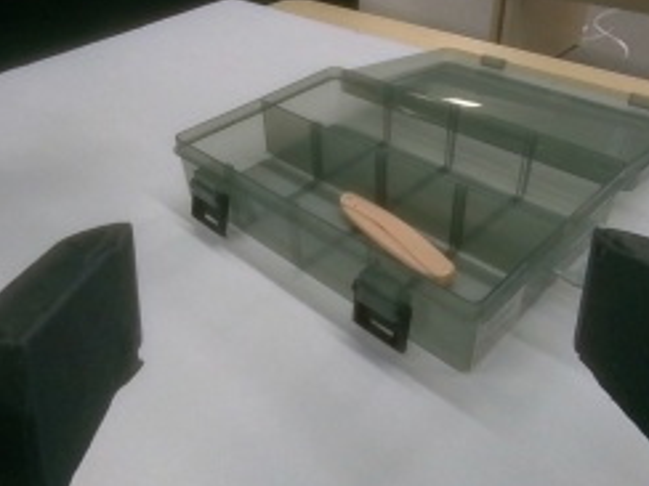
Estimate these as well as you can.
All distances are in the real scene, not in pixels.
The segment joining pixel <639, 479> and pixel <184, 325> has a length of 186 millimetres.
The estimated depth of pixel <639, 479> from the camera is 202 millimetres.
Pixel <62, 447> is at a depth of 70 millimetres.
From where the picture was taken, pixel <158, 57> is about 519 millimetres away.
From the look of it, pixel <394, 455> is 211 millimetres from the camera.
